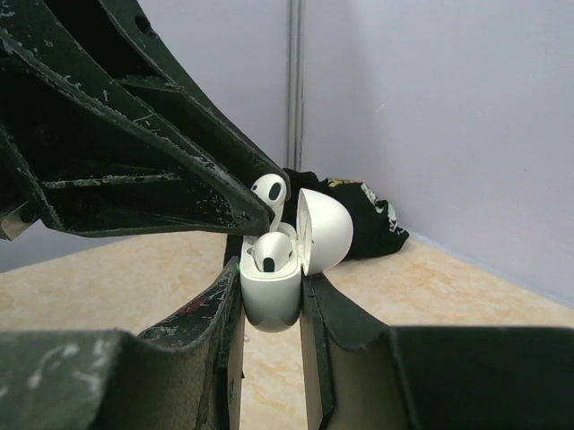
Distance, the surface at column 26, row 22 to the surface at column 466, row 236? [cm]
69.5 centimetres.
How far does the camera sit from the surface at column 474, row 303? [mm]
534 millimetres.
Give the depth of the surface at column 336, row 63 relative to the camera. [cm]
79.7 centimetres.
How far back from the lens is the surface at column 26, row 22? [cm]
9.2 centimetres.
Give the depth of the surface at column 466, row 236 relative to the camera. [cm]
65.1 centimetres.
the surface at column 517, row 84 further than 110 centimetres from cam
No.
